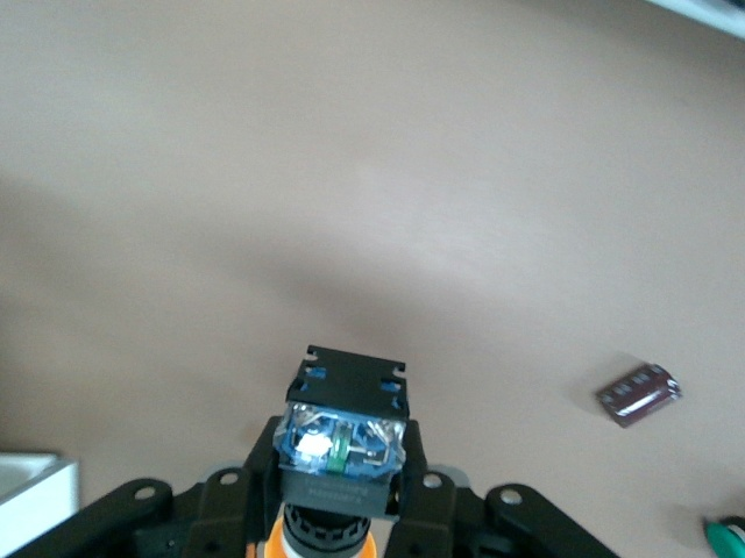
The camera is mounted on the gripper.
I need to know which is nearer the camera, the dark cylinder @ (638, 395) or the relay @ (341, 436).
the relay
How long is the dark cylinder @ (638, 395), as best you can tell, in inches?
about 2.1 in
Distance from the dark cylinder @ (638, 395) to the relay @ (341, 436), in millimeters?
about 301 mm
